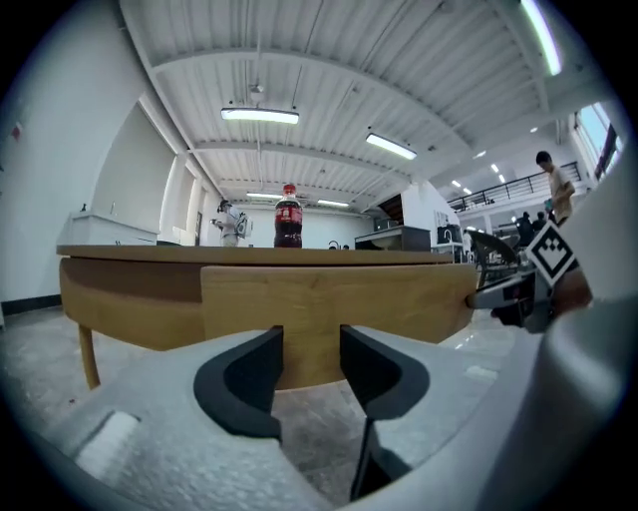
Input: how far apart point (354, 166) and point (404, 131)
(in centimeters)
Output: around 135 centimeters
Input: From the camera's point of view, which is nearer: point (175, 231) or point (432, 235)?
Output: point (175, 231)
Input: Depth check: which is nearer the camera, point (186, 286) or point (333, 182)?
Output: point (186, 286)
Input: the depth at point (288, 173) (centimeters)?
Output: around 396 centimeters
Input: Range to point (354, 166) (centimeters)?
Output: around 325 centimeters
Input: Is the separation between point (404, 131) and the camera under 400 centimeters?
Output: yes
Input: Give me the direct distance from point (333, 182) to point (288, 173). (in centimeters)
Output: around 144 centimeters
